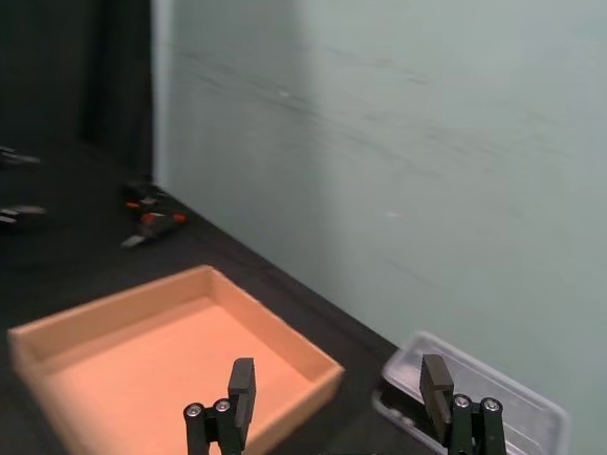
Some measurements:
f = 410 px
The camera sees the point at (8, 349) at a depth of 37 cm.
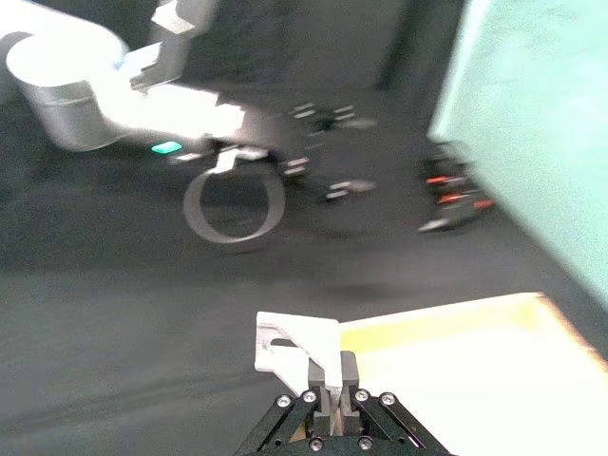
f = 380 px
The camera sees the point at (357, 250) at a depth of 41 cm.
